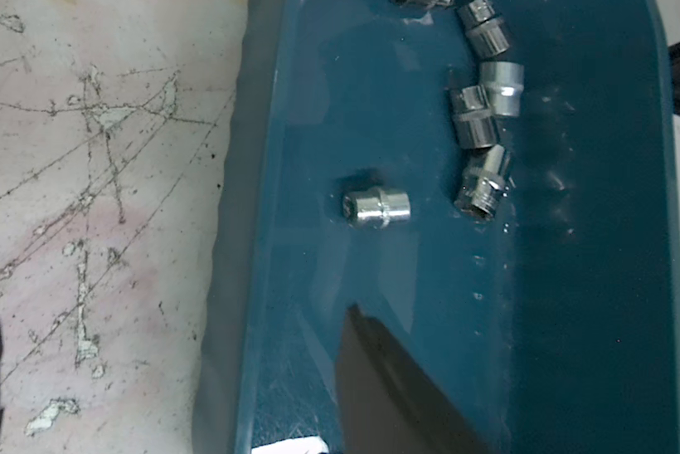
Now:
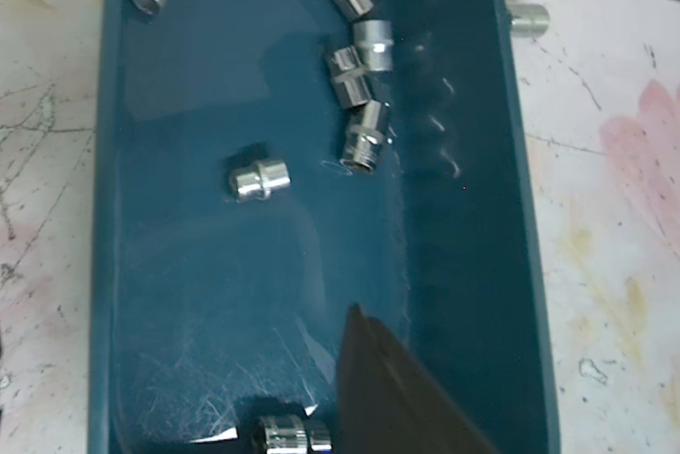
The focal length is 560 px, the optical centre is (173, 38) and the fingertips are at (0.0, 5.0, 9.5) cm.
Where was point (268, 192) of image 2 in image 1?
[387, 221]
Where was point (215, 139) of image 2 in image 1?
[331, 156]
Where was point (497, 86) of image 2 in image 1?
[650, 147]
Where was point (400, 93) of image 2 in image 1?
[522, 143]
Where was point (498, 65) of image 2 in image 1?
[656, 125]
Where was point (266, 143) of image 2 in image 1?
[378, 170]
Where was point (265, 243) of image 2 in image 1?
[374, 274]
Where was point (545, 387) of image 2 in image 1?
out of view
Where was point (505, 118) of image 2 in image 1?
[656, 187]
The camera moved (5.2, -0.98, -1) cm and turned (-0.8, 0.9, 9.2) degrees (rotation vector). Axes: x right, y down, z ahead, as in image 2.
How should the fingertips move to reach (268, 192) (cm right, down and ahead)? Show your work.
Same point in image 1: (387, 221)
Lens distortion: small
Corrected for the turn = (387, 221) rotated by (0.8, -0.9, -9.2) degrees = (402, 176)
Disparity in x = 402 - 268 = 134 px
Pixels from centre = 402 - 173 = 229 px
Depth = (focal length · move right - pixels from centre · move ahead) / disparity = (560 · 5.2 - 229 · (-1)) / 134 = (2912 - (-229)) / 134 = 3141 / 134 = 23.4 cm
Right of the camera ≈ 4.0 cm
Down from the camera ≈ 6.0 cm
From the fingertips = (right, down, depth) - fingertips = (4.0, 6.0, 23.4) - (0.0, 5.0, 9.5) = (4.0, 1.0, 13.9) cm
Between the fingers? no
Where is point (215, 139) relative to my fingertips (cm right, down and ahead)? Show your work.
Same point in image 1: (331, 156)
Lens distortion: small
Corrected for the turn = (331, 156) rotated by (0.8, -0.9, -9.2) degrees = (337, 122)
Disparity in x = 337 - 215 = 122 px
Pixels from centre = 337 - 173 = 164 px
Depth = (focal length · move right - pixels from centre · move ahead) / disparity = (560 · 5.2 - 164 · (-1)) / 122 = (2912 - (-164)) / 122 = 3076 / 122 = 25.2 cm
Right of the camera ≈ 1.9 cm
Down from the camera ≈ 4.2 cm
From the fingertips = (right, down, depth) - fingertips = (1.9, 4.2, 25.2) - (0.0, 5.0, 9.5) = (1.9, -0.8, 15.7) cm
Between the fingers? no
